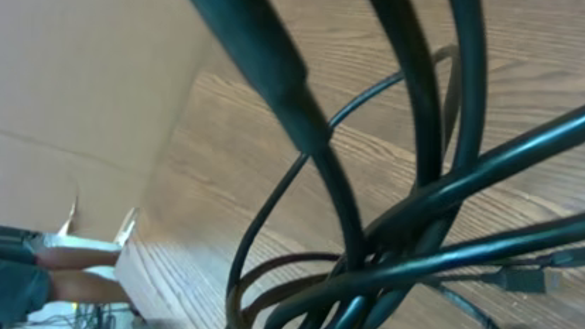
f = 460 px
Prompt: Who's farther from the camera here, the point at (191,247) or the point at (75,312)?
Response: The point at (75,312).

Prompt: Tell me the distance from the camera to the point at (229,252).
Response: Around 68.5 cm.

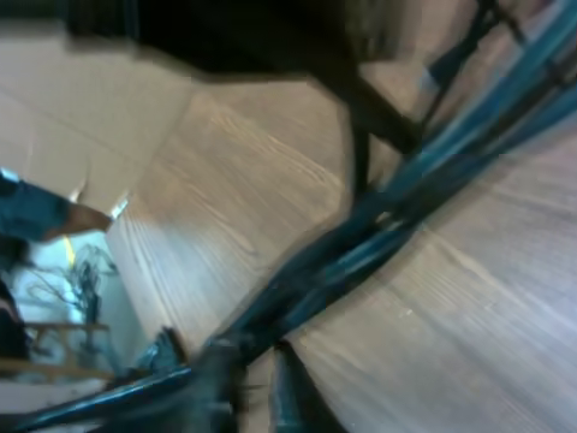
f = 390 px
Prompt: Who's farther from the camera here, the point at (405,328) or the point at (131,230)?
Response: The point at (131,230).

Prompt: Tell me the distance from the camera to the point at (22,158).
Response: Around 76.5 cm.

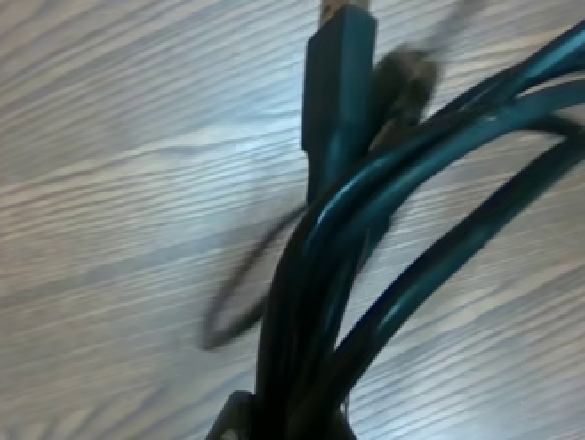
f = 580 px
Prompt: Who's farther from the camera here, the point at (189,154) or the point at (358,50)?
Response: The point at (189,154).

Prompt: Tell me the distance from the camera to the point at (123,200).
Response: Around 40.3 cm.

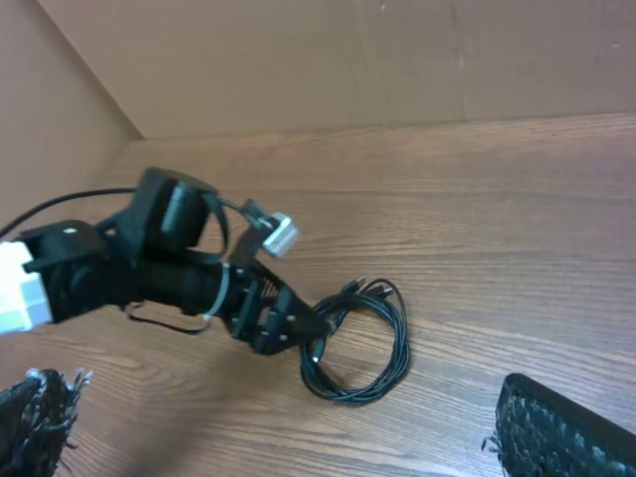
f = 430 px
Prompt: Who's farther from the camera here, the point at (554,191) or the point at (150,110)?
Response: The point at (150,110).

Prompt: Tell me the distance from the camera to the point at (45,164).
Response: Around 96.3 cm.

